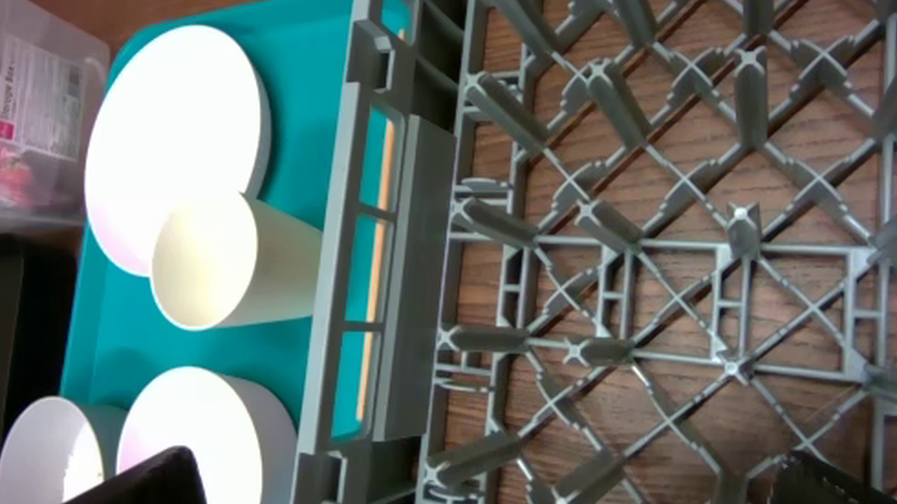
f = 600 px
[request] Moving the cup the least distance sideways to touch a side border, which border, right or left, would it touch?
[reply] Left.
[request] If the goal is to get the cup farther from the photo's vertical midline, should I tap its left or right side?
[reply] Right.
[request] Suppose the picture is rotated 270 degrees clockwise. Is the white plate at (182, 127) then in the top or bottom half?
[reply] Bottom.
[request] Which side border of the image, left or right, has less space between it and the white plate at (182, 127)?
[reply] Left.
